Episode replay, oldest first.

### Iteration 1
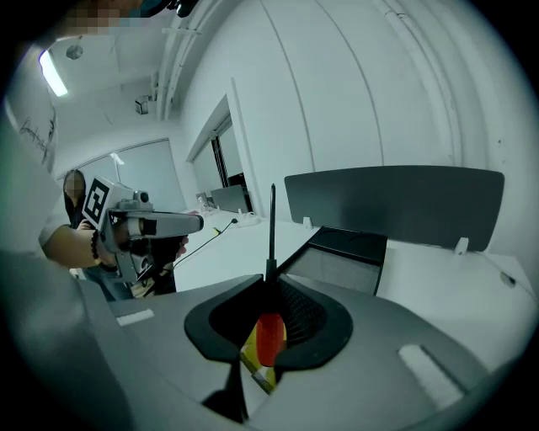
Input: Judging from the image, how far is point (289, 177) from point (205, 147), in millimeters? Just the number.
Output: 1806
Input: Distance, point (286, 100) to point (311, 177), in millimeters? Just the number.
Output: 449

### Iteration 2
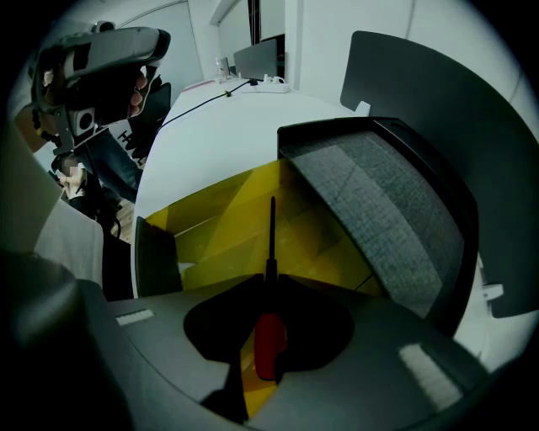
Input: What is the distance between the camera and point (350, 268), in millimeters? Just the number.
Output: 109
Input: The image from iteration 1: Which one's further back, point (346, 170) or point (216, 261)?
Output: point (216, 261)
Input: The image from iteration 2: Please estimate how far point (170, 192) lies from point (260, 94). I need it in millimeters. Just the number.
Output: 517
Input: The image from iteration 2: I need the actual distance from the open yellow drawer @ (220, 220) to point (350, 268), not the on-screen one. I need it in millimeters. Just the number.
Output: 149
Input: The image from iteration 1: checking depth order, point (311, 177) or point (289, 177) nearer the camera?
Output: point (311, 177)
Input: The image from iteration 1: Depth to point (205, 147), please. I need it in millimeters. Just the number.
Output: 1705
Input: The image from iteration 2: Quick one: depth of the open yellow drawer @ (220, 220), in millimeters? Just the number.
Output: 141
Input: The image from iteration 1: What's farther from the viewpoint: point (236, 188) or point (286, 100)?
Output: point (236, 188)
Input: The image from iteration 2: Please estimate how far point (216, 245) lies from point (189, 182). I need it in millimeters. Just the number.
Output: 118
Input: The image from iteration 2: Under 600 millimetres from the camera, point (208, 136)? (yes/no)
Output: Yes.
